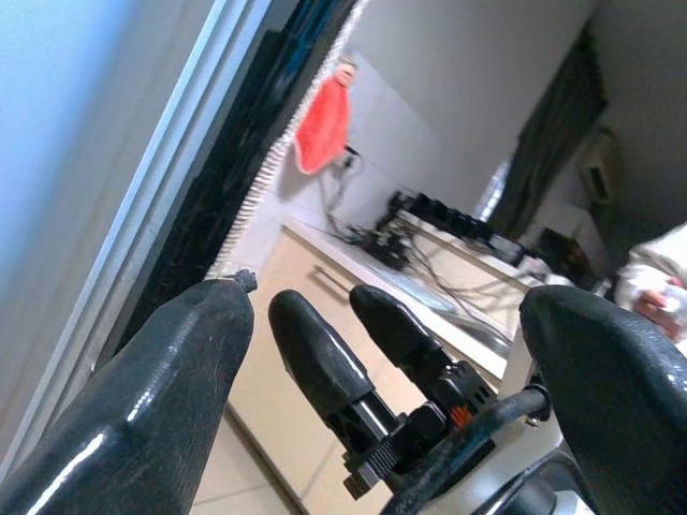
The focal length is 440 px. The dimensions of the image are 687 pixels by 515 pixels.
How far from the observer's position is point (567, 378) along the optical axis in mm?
83

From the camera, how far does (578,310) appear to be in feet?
0.268

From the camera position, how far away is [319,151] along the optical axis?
982mm

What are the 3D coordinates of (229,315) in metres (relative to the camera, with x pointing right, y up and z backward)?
(-0.023, -0.011, -0.082)

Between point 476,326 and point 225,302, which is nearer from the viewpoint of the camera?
point 225,302

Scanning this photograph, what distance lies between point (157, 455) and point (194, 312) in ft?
0.076

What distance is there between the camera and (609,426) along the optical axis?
0.238ft

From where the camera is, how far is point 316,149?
0.979 meters

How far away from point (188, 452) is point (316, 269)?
0.922 m

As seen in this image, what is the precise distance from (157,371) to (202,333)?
11 millimetres

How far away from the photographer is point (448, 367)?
0.185m

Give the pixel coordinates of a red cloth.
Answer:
(321, 120)

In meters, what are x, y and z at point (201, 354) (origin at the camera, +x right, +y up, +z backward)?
(-0.025, -0.016, -0.071)

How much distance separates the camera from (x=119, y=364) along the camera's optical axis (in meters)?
0.066

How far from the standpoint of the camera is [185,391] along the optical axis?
66 mm

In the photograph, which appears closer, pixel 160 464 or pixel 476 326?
pixel 160 464

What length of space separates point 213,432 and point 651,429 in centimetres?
7.2
